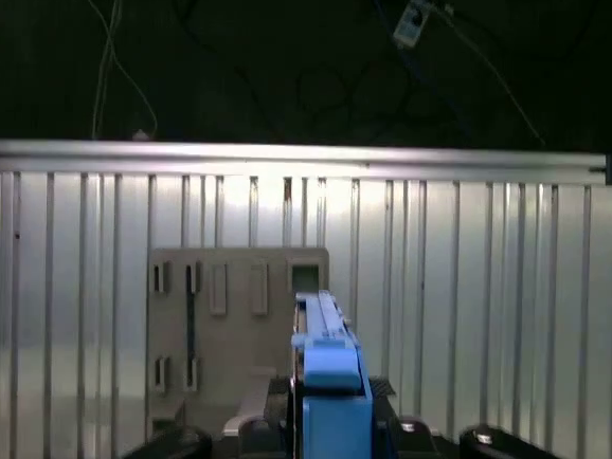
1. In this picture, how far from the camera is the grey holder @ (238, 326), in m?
0.484 meters
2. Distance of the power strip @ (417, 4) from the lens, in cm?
134.2 centimeters
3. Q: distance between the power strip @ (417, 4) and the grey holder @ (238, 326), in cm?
126.9 centimeters
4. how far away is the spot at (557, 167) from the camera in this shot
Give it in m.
0.505 meters
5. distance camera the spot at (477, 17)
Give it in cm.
135.4 centimeters
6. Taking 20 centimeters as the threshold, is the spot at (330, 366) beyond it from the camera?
no
